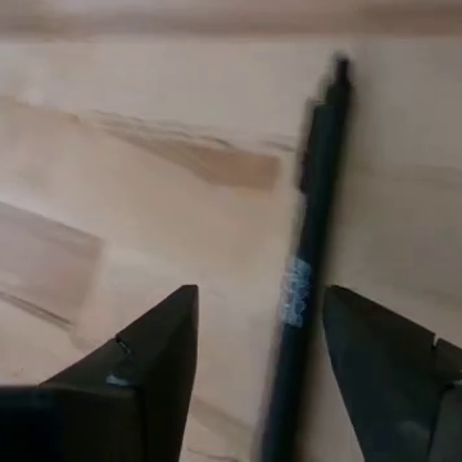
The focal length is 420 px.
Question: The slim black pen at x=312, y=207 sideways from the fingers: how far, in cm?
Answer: Right 1.4 cm.

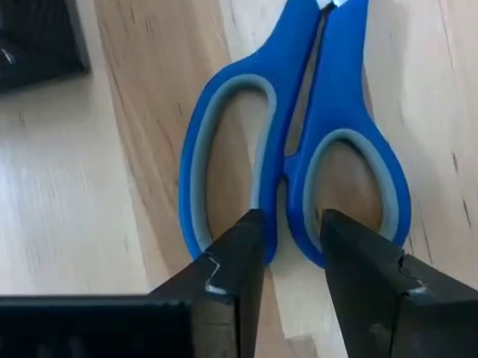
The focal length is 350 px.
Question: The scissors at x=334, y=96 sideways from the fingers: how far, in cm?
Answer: Right 1.1 cm.

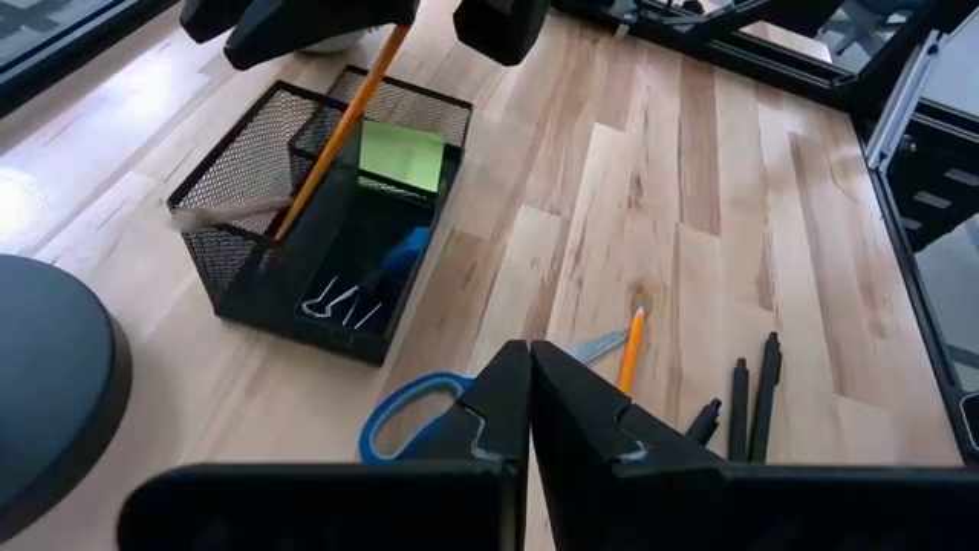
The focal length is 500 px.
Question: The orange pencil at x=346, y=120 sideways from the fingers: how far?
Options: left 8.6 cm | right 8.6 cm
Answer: left 8.6 cm

